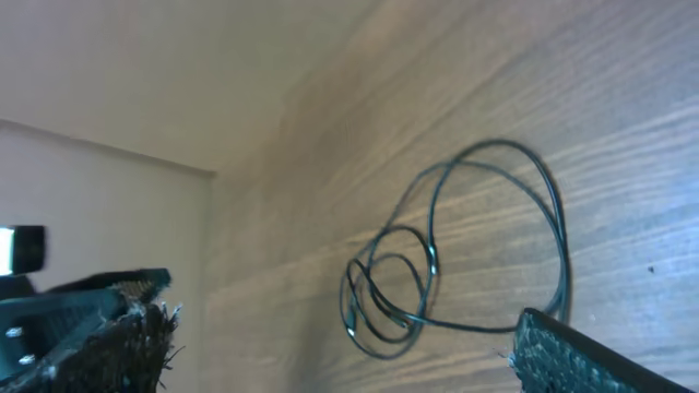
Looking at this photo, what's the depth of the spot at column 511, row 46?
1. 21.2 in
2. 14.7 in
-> 2
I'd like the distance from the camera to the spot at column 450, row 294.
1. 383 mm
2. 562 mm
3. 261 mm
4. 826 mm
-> 1
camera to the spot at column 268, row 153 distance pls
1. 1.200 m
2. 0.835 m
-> 2
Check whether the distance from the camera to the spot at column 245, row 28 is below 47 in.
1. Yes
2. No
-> 1
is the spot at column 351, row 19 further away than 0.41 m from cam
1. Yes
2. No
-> 1
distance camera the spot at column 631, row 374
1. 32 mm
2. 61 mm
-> 2
